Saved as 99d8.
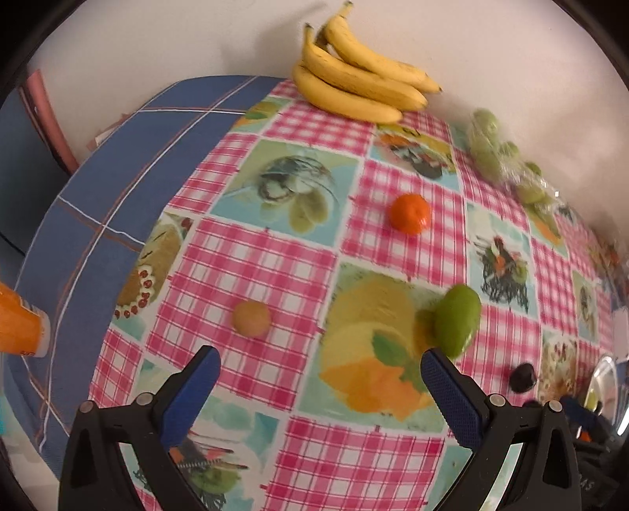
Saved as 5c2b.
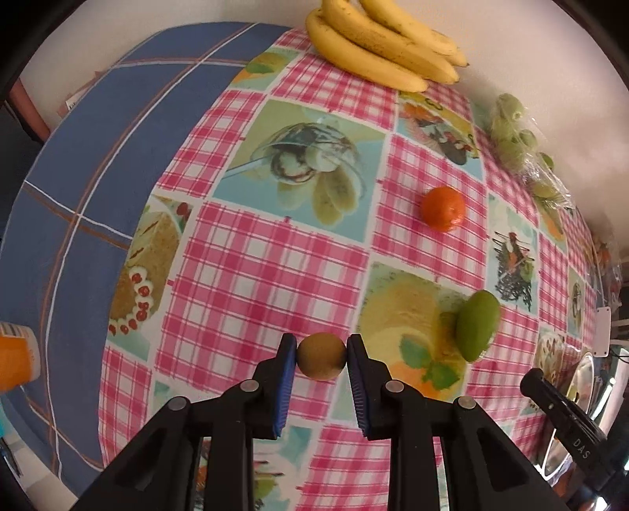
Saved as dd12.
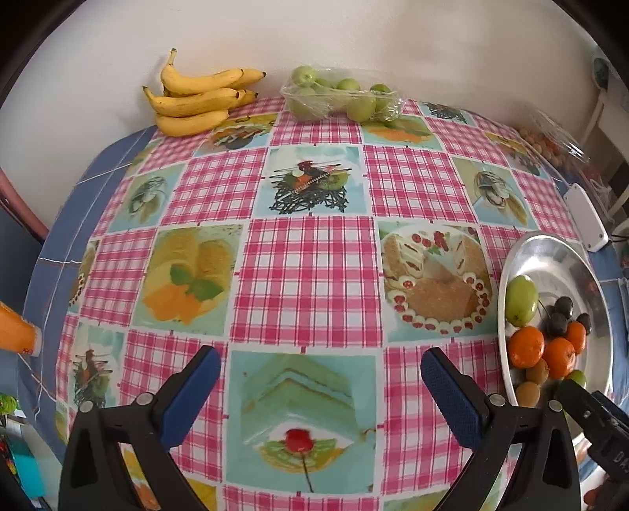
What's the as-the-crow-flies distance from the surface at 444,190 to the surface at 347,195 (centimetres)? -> 11.8
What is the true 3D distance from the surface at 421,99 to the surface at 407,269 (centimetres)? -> 39.5
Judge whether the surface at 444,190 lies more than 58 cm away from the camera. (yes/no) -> No.
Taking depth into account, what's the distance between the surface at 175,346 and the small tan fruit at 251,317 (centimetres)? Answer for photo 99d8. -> 6.9
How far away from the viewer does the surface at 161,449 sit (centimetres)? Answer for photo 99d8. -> 4.1
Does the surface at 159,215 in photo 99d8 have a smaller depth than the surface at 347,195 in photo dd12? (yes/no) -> Yes.
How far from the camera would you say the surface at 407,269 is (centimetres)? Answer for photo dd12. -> 20.4
